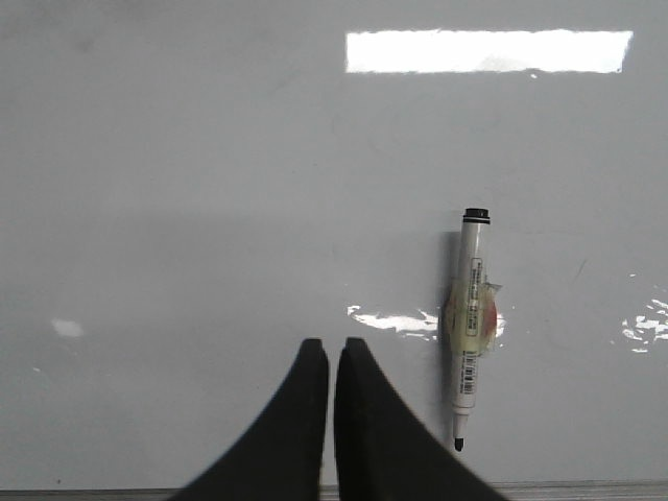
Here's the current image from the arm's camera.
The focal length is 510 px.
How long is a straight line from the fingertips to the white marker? 194 mm, roughly.
